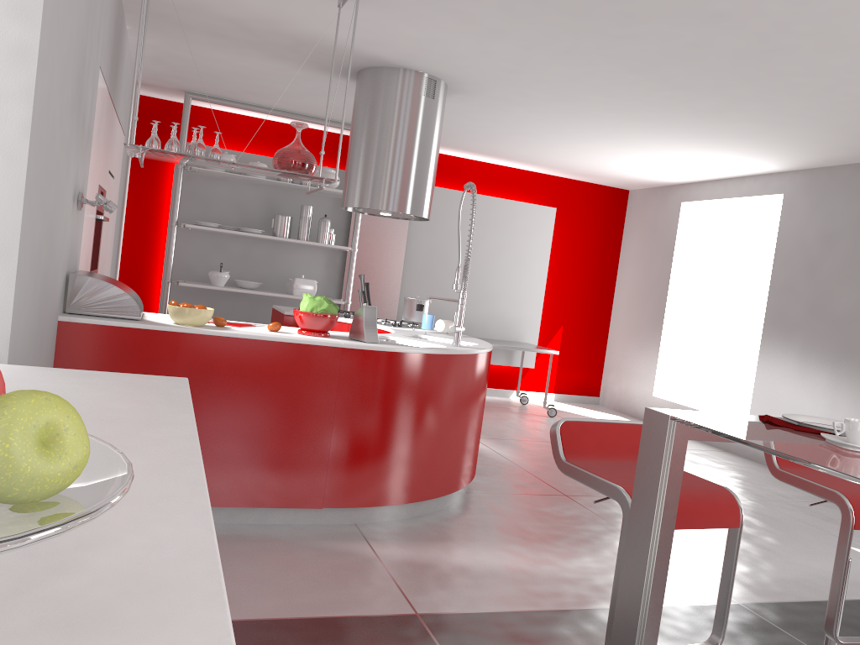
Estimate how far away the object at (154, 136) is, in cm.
335.1
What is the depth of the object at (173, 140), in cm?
333.3
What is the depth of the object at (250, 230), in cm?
675.2
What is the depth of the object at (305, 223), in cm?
693.3
